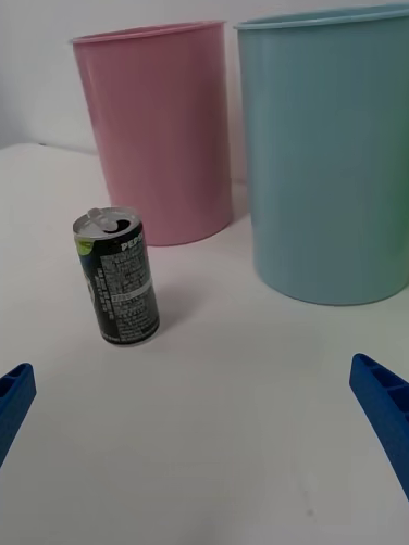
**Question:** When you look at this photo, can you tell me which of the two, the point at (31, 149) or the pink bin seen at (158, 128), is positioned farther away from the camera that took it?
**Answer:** point at (31, 149)

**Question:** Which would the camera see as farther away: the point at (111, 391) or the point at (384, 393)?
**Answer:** point at (111, 391)

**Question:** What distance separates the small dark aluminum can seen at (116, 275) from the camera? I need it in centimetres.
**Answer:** 32

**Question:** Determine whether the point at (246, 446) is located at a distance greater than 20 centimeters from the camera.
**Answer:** Yes

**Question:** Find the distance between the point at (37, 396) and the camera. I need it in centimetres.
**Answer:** 32

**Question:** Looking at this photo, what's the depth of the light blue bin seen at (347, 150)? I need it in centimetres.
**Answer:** 29

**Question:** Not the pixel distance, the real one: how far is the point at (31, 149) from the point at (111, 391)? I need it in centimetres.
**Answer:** 78

